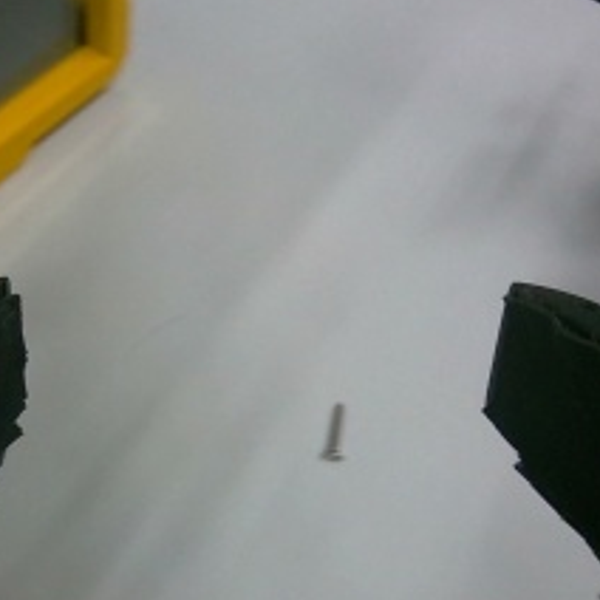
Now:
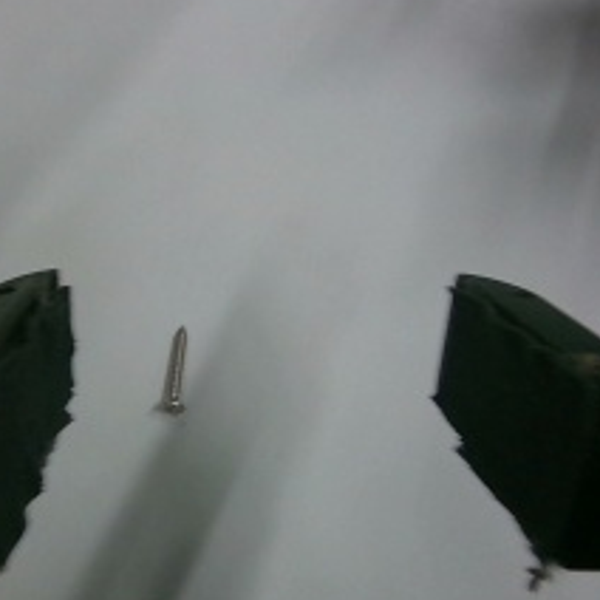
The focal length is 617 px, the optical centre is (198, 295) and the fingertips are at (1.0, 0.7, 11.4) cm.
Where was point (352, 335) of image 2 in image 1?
[462, 422]
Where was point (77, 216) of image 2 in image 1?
[271, 319]
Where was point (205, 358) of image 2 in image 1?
[357, 426]
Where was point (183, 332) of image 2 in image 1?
[341, 406]
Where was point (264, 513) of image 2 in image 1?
[396, 538]
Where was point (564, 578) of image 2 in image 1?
out of view
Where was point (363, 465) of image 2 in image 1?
[466, 512]
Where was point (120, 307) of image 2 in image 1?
[299, 384]
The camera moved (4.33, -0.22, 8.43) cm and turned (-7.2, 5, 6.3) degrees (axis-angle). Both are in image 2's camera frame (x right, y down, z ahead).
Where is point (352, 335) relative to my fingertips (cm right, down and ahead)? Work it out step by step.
Same point in image 1: (462, 422)
Lens distortion: small
Without the rotation = (462, 422) rotated by (7.2, -5, -6.3) degrees = (405, 315)
Parallax in x = 405 − 352 = 53 px
Pixels from centre = 405 − 198 = 207 px
Depth = (focal length × move right − pixels from centre × move ahead) ÷ parallax = (617 × 4.33 − 207 × 8.43) ÷ 53 = (2671.61 − 1745.01) ÷ 53 = 926.6 ÷ 53 = 17.5 cm
Right of the camera = (x − centre x) × depth ÷ focal length = (352 − 198) × 17.5 ÷ 617 = 4.4 cm
Down from the camera = (y − centre y) × depth ÷ focal length = (335 − 295) × 17.5 ÷ 617 = 1.1 cm
From the fingertips = (right, down, depth) − fingertips = (4.4, 1.1, 17.5) − (1.0, 0.7, 11.4) = (3.4, 0.4, 6.1) cm
Between the fingers? no
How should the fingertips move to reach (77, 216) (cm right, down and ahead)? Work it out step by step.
Same point in image 1: (271, 319)
Lens distortion: small
Without the rotation = (271, 319) rotated by (7.2, -5, -6.3) degrees = (215, 236)
Parallax in x = 215 − 77 = 138 px
Pixels from centre = 215 − 198 = 17 px
Depth = (focal length × move right − pixels from centre × move ahead) ÷ parallax = (617 × 4.33 − 17 × 8.43) ÷ 138 = (2671.61 − 143.31) ÷ 138 = 2528.3 ÷ 138 = 18.3 cm
Right of the camera = (x − centre x) × depth ÷ focal length = (77 − 198) × 18.3 ÷ 617 = -3.6 cm
Down from the camera = (y − centre y) × depth ÷ focal length = (216 − 295) × 18.3 ÷ 617 = -2.3 cm
From the fingertips = (right, down, depth) − fingertips = (-3.6, -2.3, 18.3) − (1.0, 0.7, 11.4) = (-4.6, -3.0, 6.9) cm
Between the fingers? no
